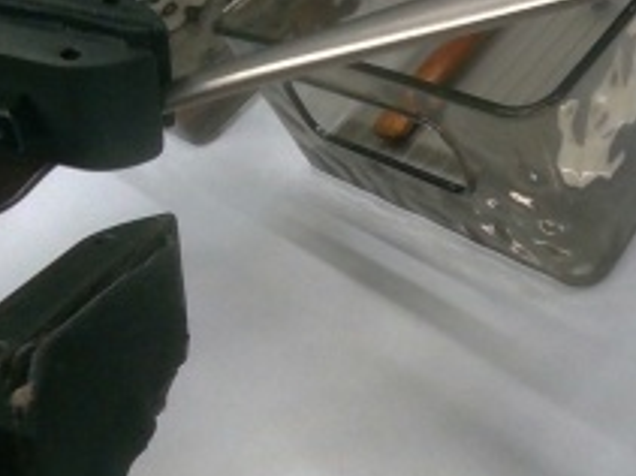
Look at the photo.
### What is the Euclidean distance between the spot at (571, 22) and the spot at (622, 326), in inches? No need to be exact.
About 6 inches.

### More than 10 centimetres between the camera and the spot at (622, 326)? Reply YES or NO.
YES.

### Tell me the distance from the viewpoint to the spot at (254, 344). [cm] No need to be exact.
About 25 centimetres.

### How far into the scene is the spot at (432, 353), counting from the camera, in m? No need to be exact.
About 0.21 metres.

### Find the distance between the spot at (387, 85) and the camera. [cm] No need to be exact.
About 18 centimetres.

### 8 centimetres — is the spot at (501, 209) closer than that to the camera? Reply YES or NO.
NO.

